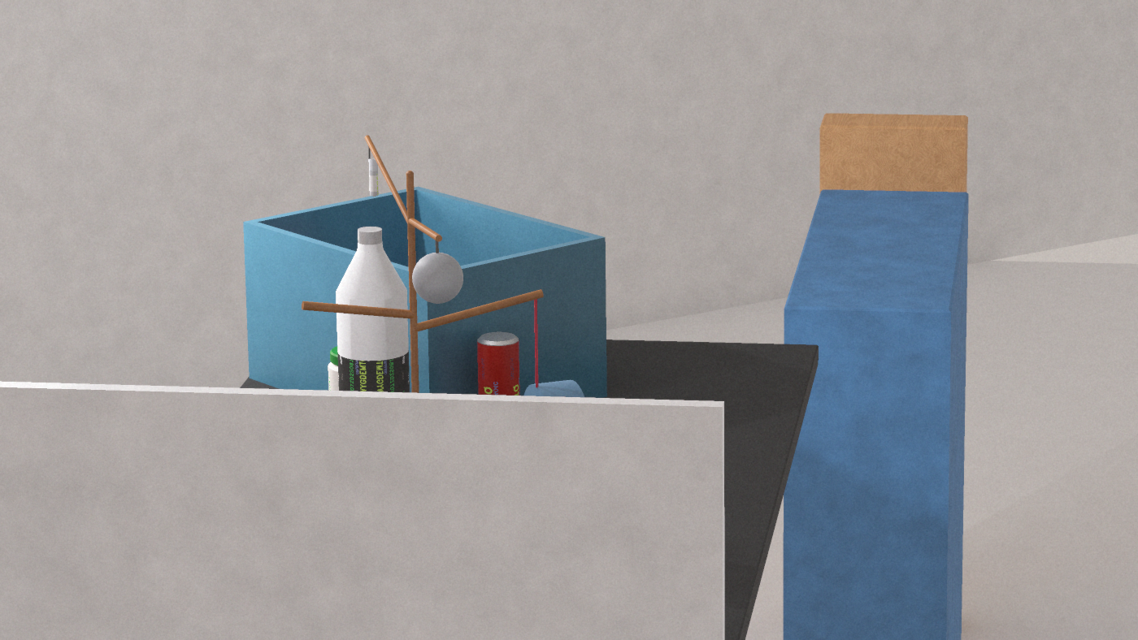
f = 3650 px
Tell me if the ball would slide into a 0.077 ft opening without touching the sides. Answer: no
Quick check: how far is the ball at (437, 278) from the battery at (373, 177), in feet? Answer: 1.0 ft
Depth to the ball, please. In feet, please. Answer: 13.2 ft
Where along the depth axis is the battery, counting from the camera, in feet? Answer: 14.1 ft
